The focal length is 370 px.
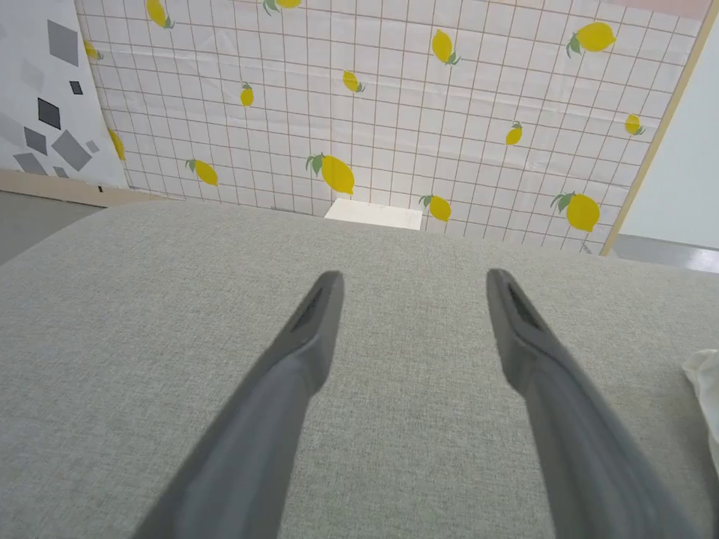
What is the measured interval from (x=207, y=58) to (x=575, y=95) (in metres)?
0.783

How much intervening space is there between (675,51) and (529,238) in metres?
0.470

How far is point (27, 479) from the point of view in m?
0.180

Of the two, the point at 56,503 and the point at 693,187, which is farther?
the point at 693,187

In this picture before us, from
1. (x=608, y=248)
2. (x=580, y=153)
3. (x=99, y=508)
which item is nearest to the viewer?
(x=99, y=508)

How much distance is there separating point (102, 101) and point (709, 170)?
1.557m

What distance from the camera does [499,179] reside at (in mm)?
821

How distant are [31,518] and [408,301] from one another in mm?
235

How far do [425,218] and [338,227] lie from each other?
562 millimetres

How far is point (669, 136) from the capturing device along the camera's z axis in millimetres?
828

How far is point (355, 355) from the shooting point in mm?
244

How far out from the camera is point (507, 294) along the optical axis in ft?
0.328

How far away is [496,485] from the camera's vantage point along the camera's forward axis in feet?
0.580

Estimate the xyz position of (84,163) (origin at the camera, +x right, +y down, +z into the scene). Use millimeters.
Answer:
(-742, -288, 1042)

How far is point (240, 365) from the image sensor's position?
0.770 feet

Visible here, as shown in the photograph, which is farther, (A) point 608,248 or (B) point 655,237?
(B) point 655,237

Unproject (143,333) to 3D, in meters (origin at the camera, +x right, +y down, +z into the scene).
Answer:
(-0.142, 0.042, 0.257)

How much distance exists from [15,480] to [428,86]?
80.2 cm

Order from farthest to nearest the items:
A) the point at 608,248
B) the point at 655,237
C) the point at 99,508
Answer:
the point at 655,237, the point at 608,248, the point at 99,508

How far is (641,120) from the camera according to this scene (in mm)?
681

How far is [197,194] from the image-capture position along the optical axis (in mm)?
1010

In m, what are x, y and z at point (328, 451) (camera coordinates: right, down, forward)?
(-0.016, 0.093, 0.192)

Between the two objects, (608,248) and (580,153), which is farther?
(608,248)
